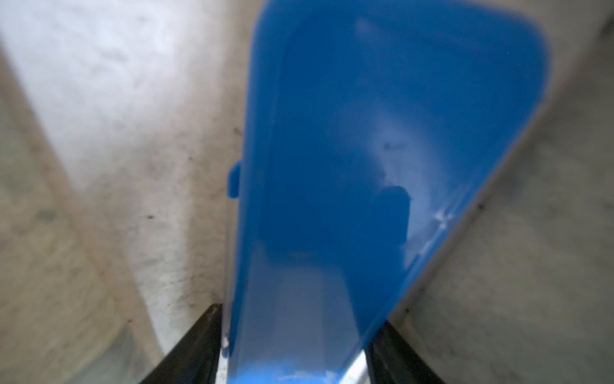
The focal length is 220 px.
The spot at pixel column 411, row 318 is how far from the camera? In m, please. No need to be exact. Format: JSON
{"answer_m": 0.09}
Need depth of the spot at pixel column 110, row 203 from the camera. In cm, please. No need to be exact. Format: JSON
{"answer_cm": 7}
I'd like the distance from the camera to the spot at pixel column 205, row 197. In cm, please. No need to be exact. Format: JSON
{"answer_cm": 7}
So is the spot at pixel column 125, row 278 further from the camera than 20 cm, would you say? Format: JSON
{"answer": false}
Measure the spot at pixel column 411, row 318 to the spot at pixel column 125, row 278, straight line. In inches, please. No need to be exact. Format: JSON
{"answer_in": 4}
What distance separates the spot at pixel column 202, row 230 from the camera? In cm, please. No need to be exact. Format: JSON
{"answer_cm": 7}
